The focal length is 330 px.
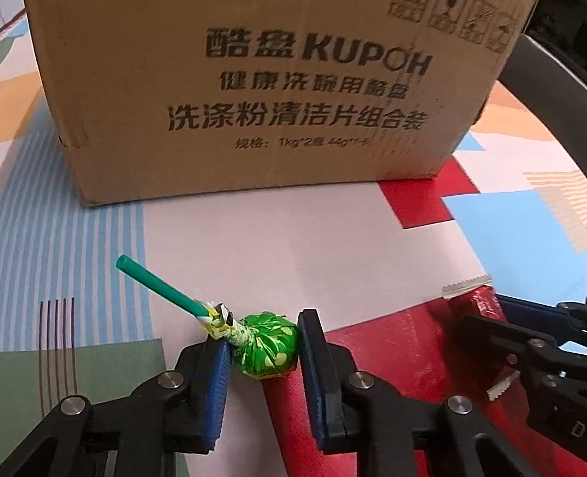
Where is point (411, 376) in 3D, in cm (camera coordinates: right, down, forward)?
(5.7, 6.4, 13.8)

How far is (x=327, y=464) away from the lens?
10.9cm

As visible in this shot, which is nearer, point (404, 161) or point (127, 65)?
point (127, 65)

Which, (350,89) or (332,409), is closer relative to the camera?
(332,409)

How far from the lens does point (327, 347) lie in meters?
0.098

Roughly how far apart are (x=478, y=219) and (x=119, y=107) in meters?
0.231

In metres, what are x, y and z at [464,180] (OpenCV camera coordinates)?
(0.138, -0.046, 0.235)

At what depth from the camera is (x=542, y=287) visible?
189mm

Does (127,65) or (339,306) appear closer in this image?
(127,65)

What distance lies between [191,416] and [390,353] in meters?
0.103

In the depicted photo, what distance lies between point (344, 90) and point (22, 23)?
595 millimetres

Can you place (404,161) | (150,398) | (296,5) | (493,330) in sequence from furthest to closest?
1. (404,161)
2. (493,330)
3. (296,5)
4. (150,398)

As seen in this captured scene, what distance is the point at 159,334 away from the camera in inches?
5.01

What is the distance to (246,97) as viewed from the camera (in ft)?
0.415

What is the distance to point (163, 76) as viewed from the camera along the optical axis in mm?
106

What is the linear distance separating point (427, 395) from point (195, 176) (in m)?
0.156

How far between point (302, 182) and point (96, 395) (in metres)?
0.152

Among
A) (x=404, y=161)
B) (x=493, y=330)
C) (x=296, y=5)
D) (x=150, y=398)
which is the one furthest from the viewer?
(x=404, y=161)

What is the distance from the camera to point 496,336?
0.123m

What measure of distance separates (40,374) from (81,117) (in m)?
0.112

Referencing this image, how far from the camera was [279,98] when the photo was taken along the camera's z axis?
131mm

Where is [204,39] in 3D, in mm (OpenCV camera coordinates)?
(-31, -72, 99)

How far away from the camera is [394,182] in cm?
21.2
